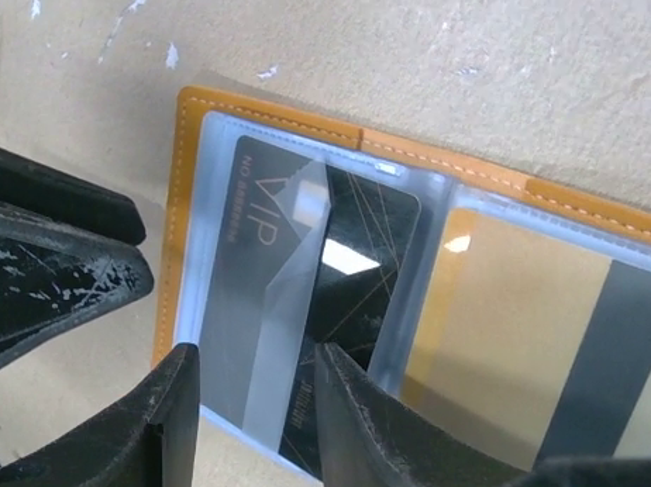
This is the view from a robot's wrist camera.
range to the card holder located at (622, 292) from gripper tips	8.1 cm
